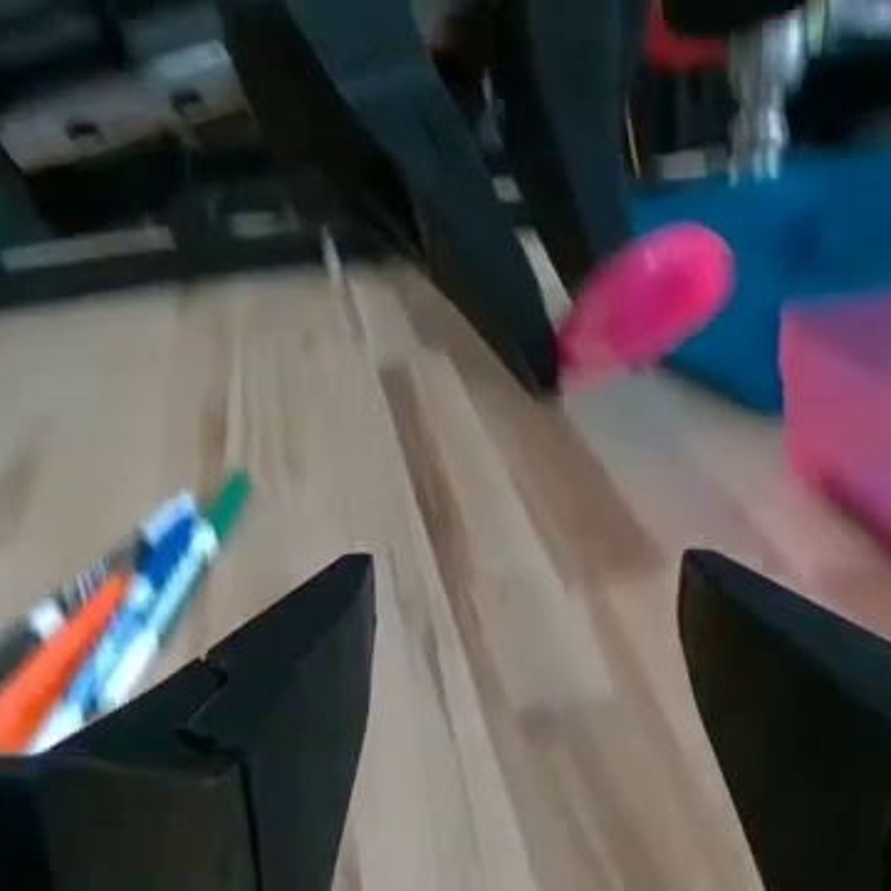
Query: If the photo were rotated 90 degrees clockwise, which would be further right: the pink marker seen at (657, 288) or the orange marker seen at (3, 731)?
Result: The pink marker
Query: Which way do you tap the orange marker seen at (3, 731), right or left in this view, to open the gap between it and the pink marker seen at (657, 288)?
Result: Left
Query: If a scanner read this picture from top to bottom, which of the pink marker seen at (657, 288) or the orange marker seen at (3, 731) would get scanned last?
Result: The orange marker
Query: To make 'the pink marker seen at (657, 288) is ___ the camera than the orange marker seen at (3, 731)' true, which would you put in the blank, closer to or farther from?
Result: Closer to
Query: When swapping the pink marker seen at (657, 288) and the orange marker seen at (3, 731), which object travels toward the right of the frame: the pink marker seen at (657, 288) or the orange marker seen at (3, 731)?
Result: The orange marker
